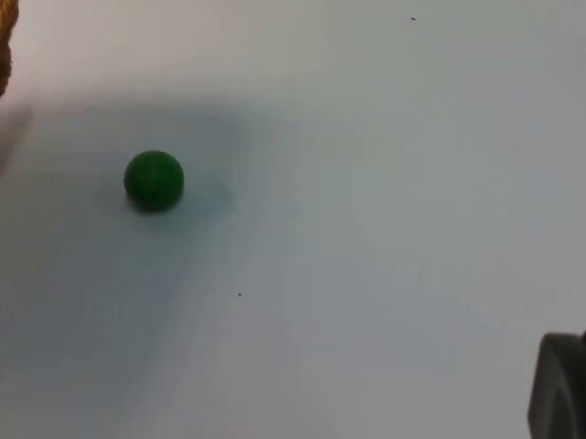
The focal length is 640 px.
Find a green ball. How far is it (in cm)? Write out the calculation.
Location: (153, 175)
Endpoints: (153, 151), (153, 211)
Size in the image = 211 − 151 = 60 px
True size ≈ 4.5 cm
Distance = focal length × true size ÷ size in the image = 640 × 4.5 ÷ 60 = 48.0 cm
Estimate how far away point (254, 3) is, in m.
0.686
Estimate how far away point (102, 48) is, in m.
0.631
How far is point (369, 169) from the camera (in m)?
0.521
